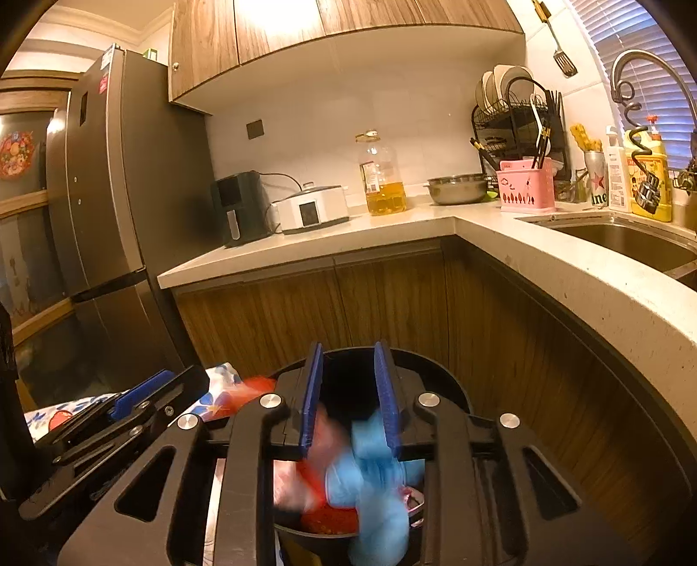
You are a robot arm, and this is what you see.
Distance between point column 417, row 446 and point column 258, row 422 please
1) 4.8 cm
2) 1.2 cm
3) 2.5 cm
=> 1) 4.8 cm
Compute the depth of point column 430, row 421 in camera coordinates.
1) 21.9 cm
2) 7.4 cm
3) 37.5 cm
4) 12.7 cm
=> 2) 7.4 cm
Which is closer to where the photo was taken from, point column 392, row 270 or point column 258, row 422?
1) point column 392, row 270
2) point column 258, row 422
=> 2) point column 258, row 422
